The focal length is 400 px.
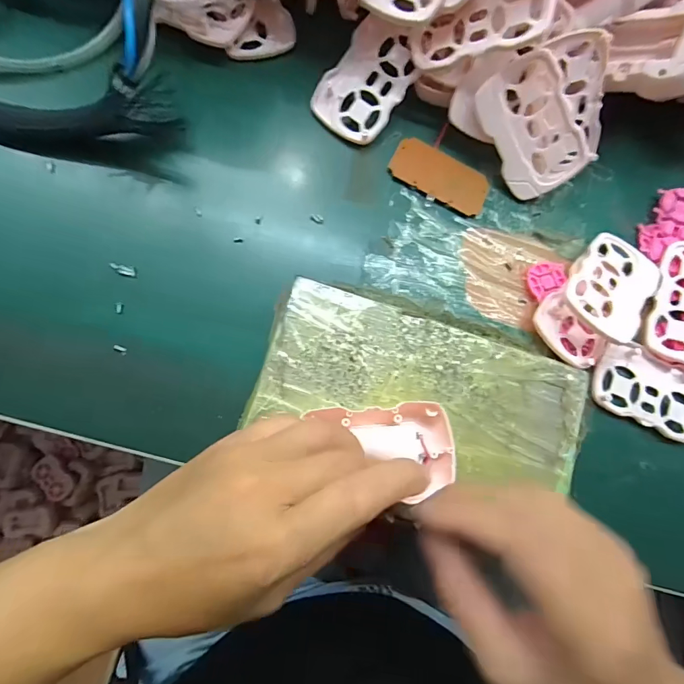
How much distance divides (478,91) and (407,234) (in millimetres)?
106

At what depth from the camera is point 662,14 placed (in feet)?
0.862

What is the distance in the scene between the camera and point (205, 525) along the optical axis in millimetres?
152

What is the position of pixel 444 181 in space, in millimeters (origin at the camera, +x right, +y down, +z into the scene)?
(76, -118, 297)

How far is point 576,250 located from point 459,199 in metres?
0.099

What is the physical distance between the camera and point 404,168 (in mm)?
297

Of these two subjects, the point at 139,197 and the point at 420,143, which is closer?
the point at 139,197

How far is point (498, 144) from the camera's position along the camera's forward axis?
28.9 cm

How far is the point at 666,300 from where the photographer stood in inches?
11.52

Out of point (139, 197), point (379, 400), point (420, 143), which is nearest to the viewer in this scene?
point (379, 400)

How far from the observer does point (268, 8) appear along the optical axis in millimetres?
296

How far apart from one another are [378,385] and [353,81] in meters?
0.221

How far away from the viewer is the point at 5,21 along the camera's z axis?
292 mm

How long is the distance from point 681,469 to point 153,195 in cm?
42.1

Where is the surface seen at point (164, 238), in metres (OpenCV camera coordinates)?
(-0.121, -0.070, 0.273)

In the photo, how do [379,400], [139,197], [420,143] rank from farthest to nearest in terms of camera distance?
[420,143]
[139,197]
[379,400]

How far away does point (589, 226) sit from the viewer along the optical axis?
311mm

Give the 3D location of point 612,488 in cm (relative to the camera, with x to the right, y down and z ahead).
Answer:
(19.0, 10.3, 27.8)

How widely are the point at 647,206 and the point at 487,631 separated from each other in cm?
33.5

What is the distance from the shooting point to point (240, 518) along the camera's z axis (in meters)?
0.151

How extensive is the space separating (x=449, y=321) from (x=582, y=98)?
0.189 metres

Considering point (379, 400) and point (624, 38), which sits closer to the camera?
point (379, 400)
